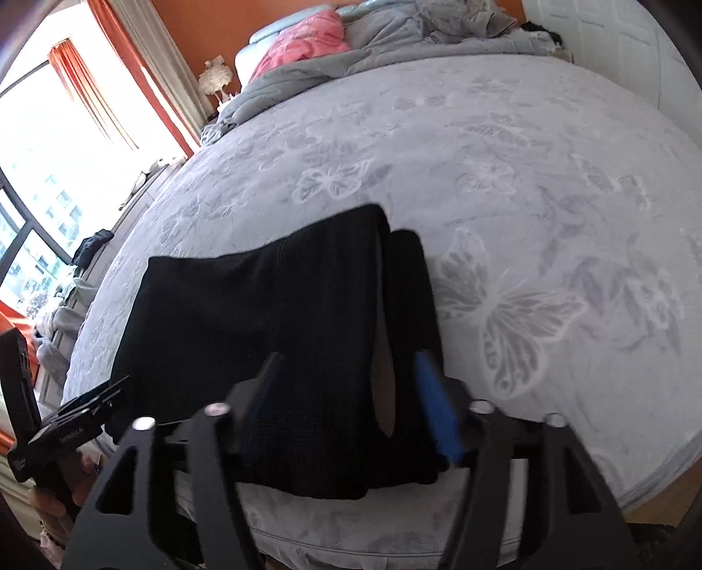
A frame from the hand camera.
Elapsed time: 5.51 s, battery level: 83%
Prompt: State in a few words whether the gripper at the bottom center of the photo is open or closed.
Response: It is open.

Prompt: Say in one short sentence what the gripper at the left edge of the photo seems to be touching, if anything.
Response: It seems to be touching the edge of a black garment.

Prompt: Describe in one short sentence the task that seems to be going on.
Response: Someone seems to be folding a black garment on a bed using hand-held grippers.

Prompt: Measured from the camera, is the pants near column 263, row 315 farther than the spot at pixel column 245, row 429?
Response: Yes

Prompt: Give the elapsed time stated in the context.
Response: 5.51 s

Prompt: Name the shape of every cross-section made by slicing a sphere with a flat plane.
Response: A circle

